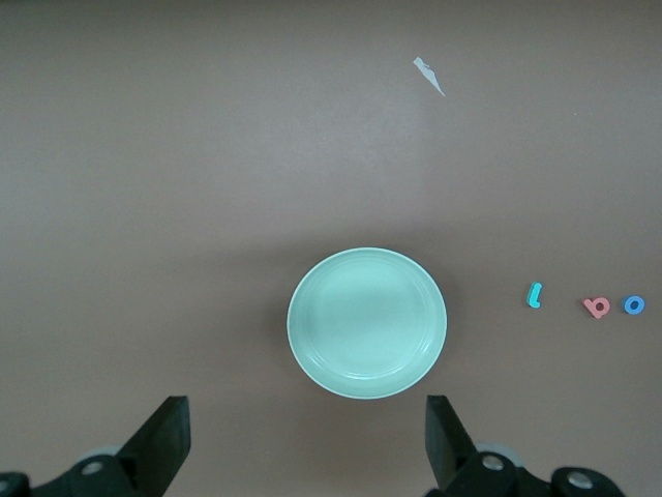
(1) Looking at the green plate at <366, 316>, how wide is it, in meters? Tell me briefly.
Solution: Side to side, the width of the green plate at <366, 316> is about 0.196 meters.
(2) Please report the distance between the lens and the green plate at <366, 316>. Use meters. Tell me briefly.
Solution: Looking through the camera, the green plate at <366, 316> is about 0.515 meters away.
